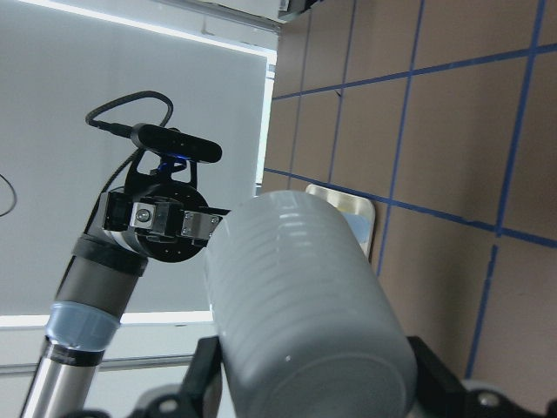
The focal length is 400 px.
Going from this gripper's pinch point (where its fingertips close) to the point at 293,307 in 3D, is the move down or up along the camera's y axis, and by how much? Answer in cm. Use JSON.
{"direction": "up", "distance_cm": 2.8}

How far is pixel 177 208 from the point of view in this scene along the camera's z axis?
287 millimetres

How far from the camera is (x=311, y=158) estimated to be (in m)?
1.085

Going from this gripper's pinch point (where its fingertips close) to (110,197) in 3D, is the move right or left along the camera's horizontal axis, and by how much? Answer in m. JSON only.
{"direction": "left", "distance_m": 0.146}

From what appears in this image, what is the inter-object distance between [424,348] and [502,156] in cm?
49.7

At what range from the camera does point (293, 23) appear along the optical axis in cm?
124.8

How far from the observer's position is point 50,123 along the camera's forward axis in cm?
150.3

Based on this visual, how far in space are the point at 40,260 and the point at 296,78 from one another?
4.022ft

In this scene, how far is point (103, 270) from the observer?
0.441 meters

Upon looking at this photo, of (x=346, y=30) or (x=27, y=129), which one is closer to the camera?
(x=346, y=30)

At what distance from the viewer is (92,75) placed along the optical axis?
152.3cm

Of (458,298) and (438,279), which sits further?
(438,279)

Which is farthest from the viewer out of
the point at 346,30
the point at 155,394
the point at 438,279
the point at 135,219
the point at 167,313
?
the point at 167,313

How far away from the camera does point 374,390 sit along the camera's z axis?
124 mm

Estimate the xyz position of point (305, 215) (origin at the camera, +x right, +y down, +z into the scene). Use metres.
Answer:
(0.009, 0.004, 0.164)

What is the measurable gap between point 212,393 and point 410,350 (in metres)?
0.065

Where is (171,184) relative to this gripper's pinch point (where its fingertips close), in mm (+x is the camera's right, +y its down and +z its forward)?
(-114, -80, 210)

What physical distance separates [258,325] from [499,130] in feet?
1.800

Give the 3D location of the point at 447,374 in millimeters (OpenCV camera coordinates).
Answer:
(50, 52, 123)

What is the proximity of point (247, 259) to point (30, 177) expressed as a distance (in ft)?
5.448

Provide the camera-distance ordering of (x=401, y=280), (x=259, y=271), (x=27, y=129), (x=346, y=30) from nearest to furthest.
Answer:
(x=259, y=271) < (x=401, y=280) < (x=346, y=30) < (x=27, y=129)

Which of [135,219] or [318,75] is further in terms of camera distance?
[318,75]

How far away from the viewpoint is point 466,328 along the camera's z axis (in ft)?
1.923

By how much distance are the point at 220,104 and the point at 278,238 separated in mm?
1659

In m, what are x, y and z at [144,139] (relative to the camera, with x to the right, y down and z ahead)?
(-0.123, -0.059, 0.355)

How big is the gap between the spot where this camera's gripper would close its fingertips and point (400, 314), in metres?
0.609

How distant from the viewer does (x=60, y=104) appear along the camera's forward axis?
59.23 inches
